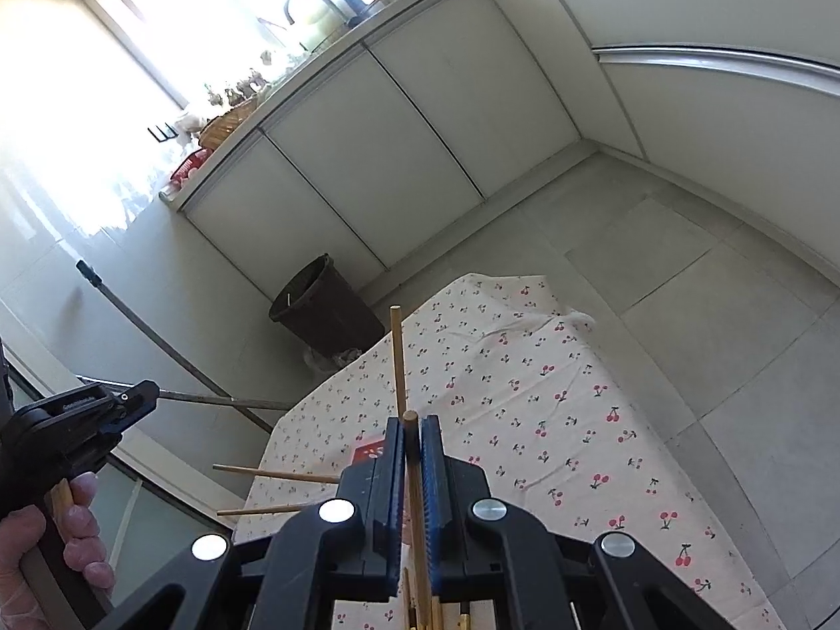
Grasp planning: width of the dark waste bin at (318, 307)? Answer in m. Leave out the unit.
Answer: 0.217
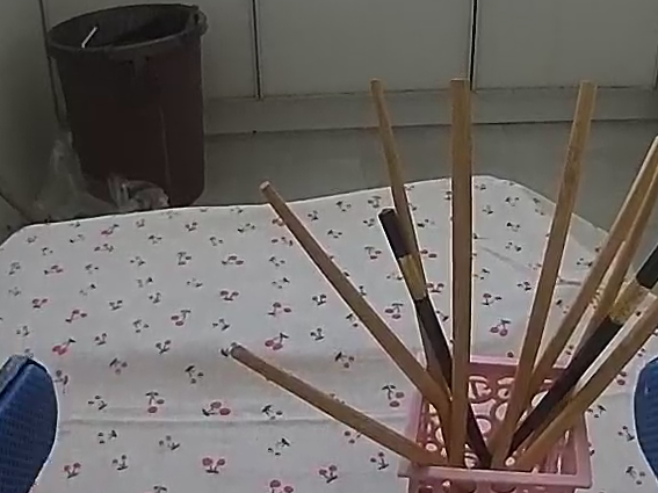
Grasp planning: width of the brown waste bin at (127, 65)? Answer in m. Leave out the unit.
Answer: 0.220
